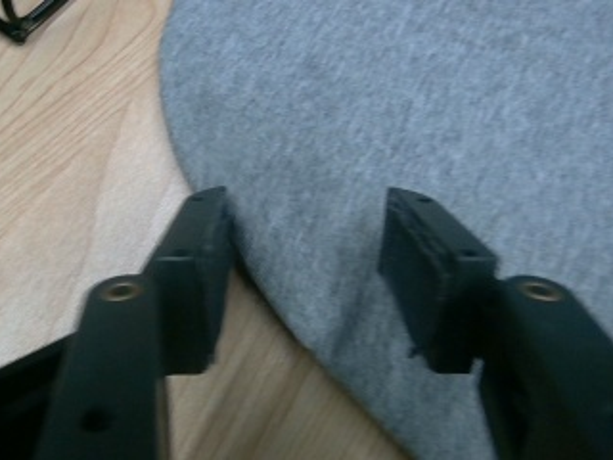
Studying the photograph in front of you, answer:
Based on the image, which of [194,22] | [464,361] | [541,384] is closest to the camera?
[541,384]

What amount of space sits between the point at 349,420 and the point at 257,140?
0.071 meters

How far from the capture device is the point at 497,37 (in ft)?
0.433

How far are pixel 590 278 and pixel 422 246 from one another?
50mm

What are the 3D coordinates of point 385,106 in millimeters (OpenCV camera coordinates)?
(21, -34, 115)

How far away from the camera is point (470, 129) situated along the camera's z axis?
115 millimetres

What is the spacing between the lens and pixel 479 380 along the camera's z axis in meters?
0.075

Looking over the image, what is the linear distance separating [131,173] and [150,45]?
0.048m

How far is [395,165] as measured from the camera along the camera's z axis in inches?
4.20

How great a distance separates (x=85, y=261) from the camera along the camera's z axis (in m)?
0.105

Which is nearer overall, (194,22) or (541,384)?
(541,384)

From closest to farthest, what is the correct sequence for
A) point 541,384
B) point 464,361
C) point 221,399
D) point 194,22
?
1. point 541,384
2. point 464,361
3. point 221,399
4. point 194,22

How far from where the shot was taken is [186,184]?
10.7 cm

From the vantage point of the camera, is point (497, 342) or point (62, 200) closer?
point (497, 342)

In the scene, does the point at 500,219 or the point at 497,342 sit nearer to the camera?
the point at 497,342

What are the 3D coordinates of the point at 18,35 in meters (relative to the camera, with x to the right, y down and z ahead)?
(-0.092, -0.062, 0.124)

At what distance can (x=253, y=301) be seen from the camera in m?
0.096

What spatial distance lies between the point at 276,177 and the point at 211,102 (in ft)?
0.092

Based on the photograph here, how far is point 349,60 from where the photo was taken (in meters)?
0.120

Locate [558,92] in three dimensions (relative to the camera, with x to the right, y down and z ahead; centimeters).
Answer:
(7.2, -3.9, 12.4)

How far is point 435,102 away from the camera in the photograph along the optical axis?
11.8 centimetres
